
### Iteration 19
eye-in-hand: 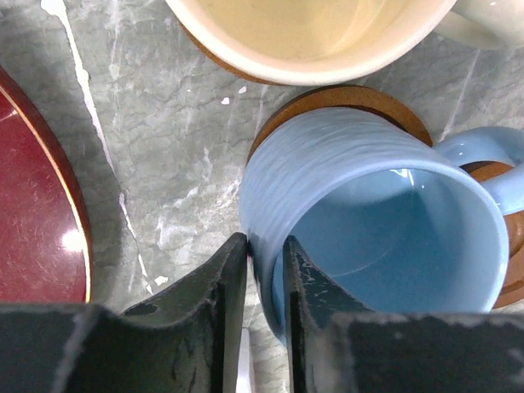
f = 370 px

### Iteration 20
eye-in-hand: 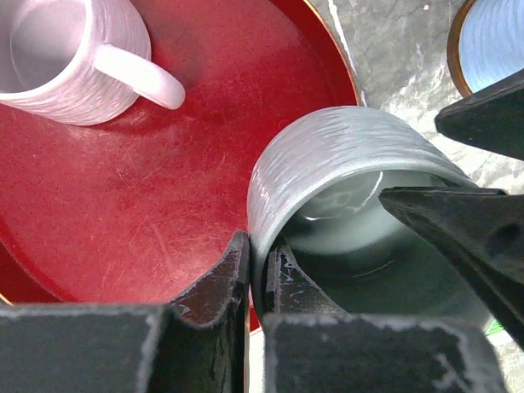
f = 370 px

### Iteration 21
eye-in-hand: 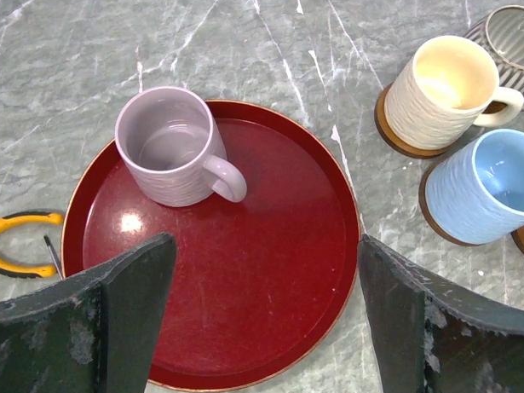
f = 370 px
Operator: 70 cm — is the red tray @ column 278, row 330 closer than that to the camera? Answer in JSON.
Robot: {"estimate": true}
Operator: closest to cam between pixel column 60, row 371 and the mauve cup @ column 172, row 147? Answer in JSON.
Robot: {"estimate": "pixel column 60, row 371"}
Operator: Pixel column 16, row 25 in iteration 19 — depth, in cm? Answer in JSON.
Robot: {"estimate_cm": 18.0}
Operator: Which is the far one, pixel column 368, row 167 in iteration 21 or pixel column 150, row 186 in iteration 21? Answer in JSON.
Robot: {"estimate": "pixel column 368, row 167 in iteration 21"}
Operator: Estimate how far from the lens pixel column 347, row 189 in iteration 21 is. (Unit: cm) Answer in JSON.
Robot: {"estimate_cm": 39.5}
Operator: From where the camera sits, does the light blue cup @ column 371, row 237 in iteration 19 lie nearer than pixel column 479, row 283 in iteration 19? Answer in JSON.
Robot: {"estimate": false}
